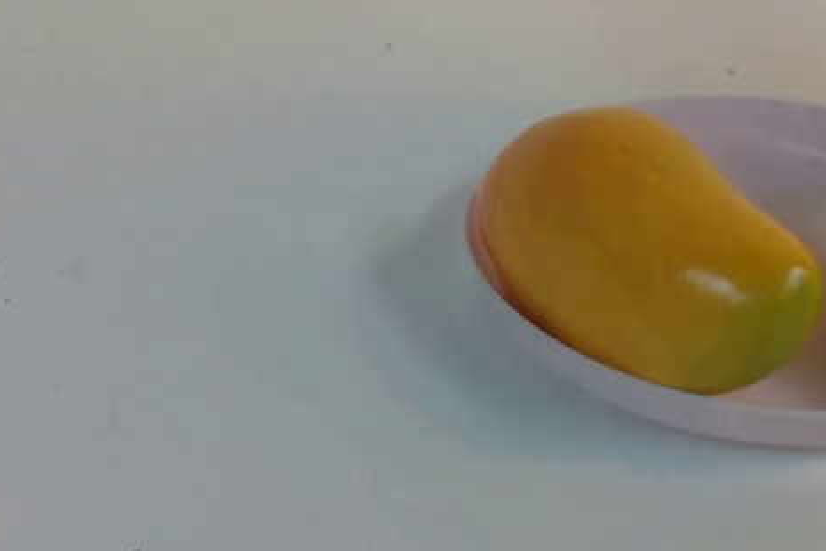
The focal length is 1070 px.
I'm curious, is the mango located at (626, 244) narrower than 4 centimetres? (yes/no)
no
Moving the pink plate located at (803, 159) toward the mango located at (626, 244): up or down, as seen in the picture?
down
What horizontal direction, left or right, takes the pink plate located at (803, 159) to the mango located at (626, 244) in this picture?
left
